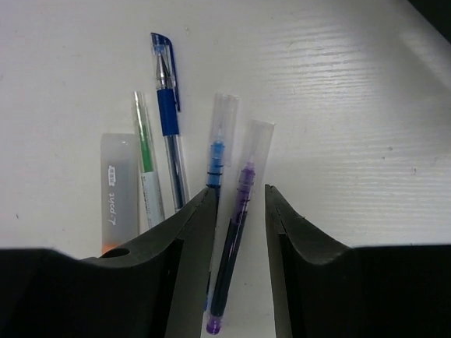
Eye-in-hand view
Relative to the gripper, the purple pen seen at (x=258, y=135) is on the right.
The gripper's remaining advance to be level with the green-cored pen seen at (x=149, y=177) is 3.9 cm.
The along-axis distance from the fingertips to the blue clip pen seen at (x=168, y=100) works out to 7.1 cm.
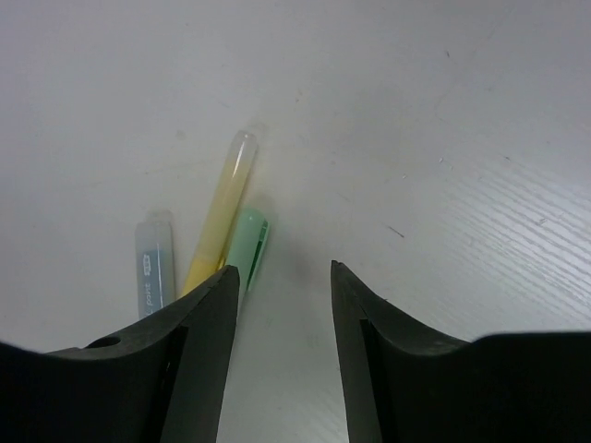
Relative to the gripper, the pale yellow marker seen at (x=243, y=148) is on the left.
The gripper's remaining advance to be level with the pale yellow marker seen at (x=243, y=148) is 9.8 cm.
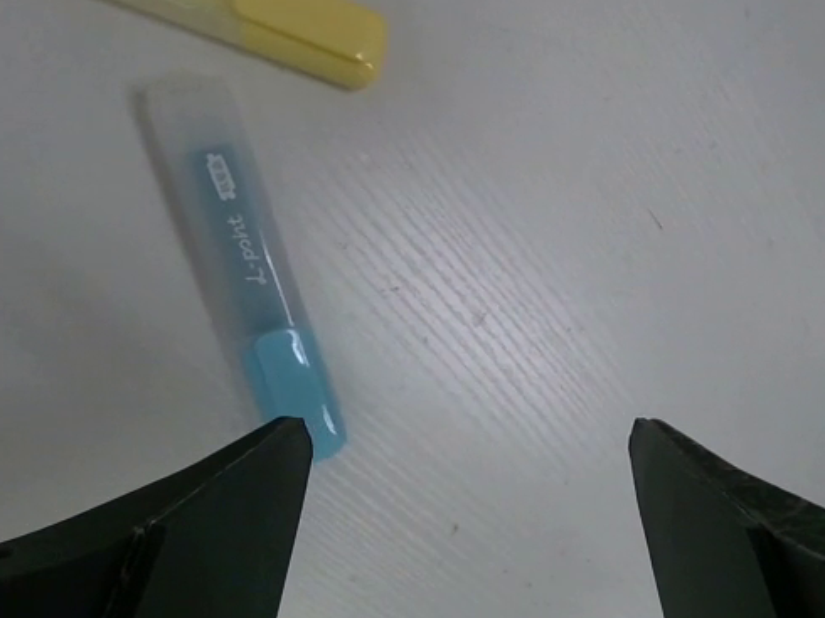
Relative to the gripper, the blue clip pen seen at (x=194, y=127) is on the left.
The gripper's remaining advance to be level with the blue clip pen seen at (x=194, y=127) is 9.0 cm.
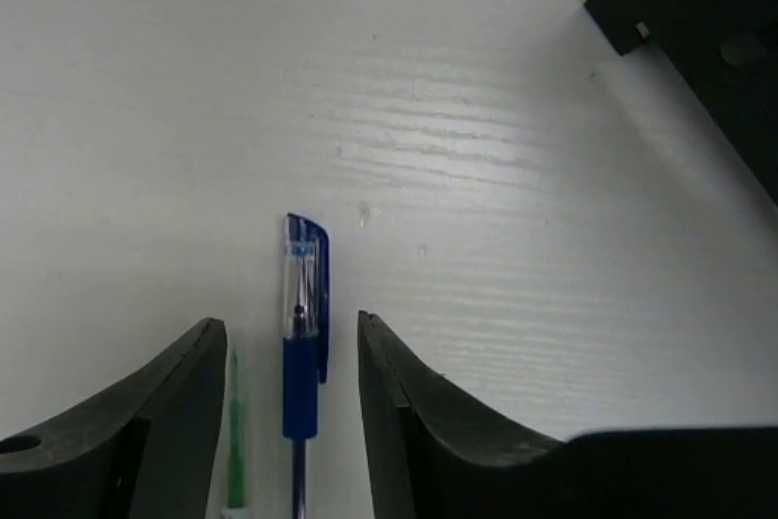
Relative to the gripper, the green-cored pen seen at (x=236, y=515) is on the left.
The gripper's remaining advance to be level with the blue clip pen seen at (x=306, y=239) is 3.6 cm.
